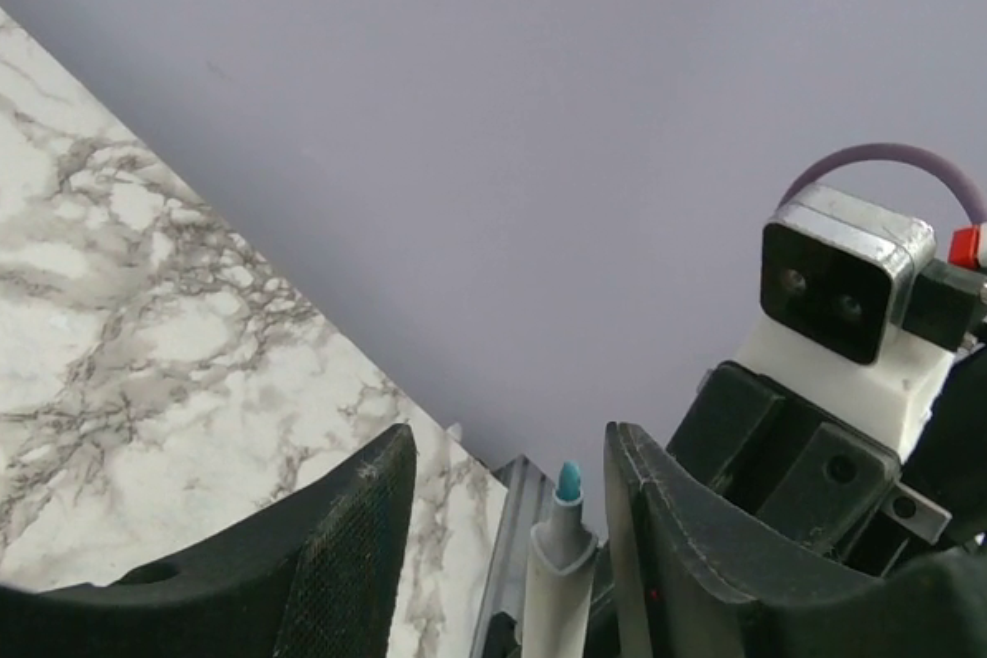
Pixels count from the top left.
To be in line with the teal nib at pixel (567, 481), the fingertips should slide 11 millimetres to the right.
